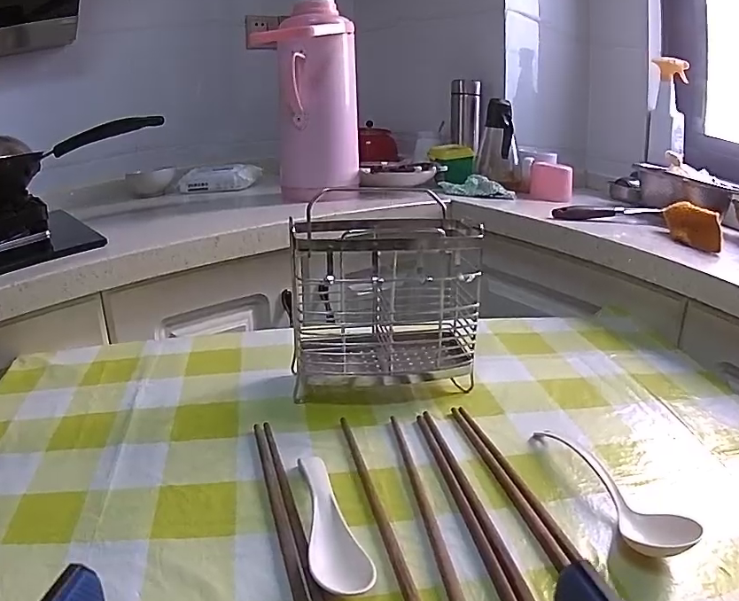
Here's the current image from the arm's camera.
**Question:** what depth is the larger white ladle spoon located at <638, 524> at
A rough figure will do.
**Answer:** approximately 32 centimetres

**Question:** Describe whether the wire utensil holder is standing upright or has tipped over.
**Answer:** The wire utensil holder is standing upright.

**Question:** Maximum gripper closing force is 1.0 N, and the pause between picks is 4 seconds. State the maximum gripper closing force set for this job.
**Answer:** 1.0 N

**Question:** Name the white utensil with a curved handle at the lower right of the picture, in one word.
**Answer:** Ladle

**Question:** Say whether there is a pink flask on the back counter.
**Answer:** Yes, there is.

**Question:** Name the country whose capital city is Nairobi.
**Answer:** Kenya

**Question:** Which is further off, the small white spoon located at <337, 542> or point <221, 25>?
**Answer:** point <221, 25>

